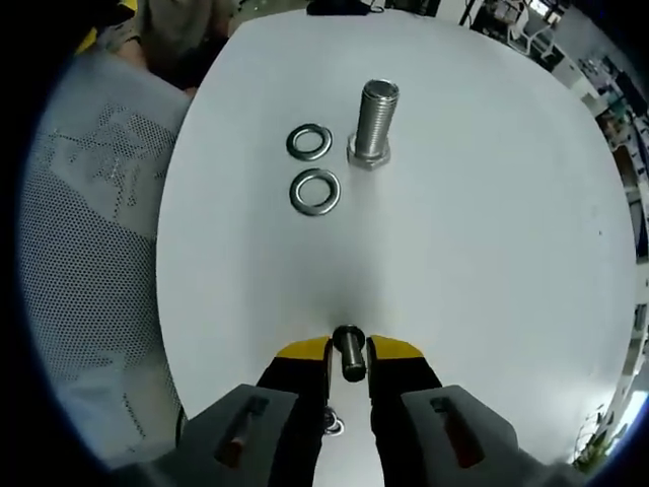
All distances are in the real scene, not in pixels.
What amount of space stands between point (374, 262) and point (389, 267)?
11 millimetres

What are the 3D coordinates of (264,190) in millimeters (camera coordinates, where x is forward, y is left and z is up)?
(150, 57, 40)

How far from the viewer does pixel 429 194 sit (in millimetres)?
152

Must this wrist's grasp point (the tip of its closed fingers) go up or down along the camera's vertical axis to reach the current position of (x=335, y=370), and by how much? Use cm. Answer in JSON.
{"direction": "down", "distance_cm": 3.3}

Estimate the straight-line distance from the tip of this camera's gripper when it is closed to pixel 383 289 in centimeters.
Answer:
3.3

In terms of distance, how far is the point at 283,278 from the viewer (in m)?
0.14

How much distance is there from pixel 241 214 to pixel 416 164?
0.14m

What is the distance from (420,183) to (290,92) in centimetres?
15.0

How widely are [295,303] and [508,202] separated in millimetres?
204

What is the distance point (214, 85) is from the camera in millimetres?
174

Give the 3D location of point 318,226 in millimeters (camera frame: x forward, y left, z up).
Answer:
(146, 15, 12)

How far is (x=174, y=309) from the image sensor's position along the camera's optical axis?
0.437ft

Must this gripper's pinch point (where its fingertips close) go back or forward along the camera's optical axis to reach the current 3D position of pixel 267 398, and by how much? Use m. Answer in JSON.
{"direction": "back", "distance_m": 0.075}

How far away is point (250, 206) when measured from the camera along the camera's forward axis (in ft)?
0.49

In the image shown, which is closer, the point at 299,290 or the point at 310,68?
the point at 299,290

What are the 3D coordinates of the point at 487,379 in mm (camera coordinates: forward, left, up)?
(127, -130, -121)

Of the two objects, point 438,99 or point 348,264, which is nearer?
point 348,264

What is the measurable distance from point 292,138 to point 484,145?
0.18 metres

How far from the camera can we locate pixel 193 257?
0.14 meters

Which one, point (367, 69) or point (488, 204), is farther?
point (367, 69)

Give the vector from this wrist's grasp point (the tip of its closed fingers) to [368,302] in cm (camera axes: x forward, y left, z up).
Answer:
(1.1, -0.7, 1.6)

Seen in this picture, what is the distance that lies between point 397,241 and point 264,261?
9.3 centimetres

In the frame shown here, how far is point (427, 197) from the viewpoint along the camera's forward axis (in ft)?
0.50

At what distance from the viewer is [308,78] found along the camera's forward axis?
172 millimetres

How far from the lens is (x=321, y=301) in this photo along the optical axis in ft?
0.45
